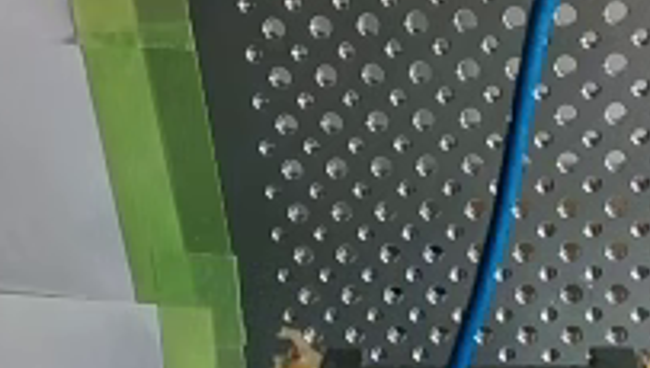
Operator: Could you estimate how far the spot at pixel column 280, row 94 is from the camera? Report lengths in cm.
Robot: Approximately 42.0 cm.
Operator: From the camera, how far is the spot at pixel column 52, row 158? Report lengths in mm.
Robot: Approximately 457 mm.
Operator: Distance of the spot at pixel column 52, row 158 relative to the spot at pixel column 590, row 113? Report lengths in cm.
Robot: Approximately 24.0 cm.
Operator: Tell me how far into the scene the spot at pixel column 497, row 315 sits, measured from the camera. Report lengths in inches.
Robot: Approximately 16.7 in.
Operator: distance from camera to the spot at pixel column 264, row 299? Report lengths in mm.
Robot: Approximately 451 mm.
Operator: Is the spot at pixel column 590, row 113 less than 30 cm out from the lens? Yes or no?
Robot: No.
